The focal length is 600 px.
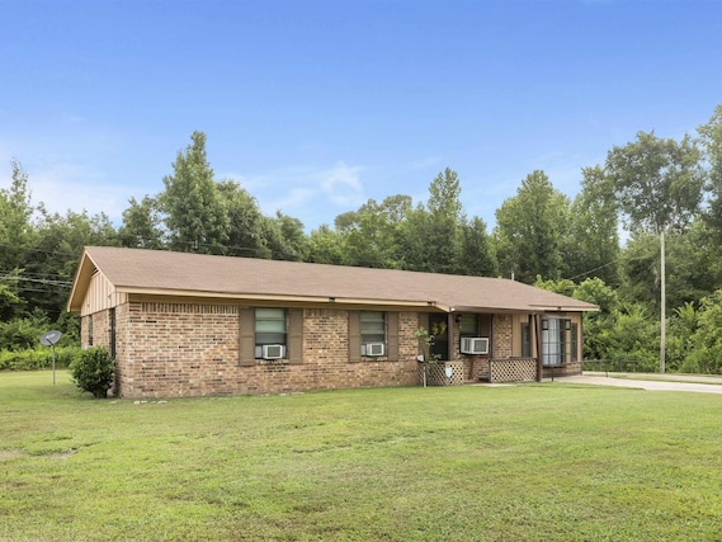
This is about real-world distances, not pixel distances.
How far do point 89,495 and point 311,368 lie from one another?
10026mm

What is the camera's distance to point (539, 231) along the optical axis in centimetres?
3968

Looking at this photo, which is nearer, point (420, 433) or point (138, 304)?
point (420, 433)

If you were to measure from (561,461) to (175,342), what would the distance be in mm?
9305

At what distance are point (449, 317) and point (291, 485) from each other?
11.9 meters

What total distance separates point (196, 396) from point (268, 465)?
25.2ft

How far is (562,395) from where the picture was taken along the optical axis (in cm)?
1289

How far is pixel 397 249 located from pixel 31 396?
28.5 metres

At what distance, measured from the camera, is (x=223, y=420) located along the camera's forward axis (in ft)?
29.7

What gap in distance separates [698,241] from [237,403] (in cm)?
3217

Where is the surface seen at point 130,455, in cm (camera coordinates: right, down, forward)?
(-249, 198, 648)

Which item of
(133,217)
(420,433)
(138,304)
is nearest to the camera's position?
(420,433)

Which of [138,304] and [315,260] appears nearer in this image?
[138,304]

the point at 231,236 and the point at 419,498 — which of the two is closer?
the point at 419,498

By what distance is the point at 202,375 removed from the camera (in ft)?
43.7

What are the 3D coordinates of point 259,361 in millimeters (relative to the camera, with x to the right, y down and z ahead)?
(-2397, 2131, 14149)

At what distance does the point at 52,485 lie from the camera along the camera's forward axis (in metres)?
5.28

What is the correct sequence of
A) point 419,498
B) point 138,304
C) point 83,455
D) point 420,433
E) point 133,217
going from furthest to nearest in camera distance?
point 133,217 → point 138,304 → point 420,433 → point 83,455 → point 419,498

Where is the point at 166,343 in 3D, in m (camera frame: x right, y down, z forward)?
(-4.18, 1.56, 12.94)

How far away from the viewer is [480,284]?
72.9 feet

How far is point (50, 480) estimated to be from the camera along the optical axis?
5458 millimetres

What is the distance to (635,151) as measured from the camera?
4123 cm

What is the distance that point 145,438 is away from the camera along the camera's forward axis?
7.51 metres
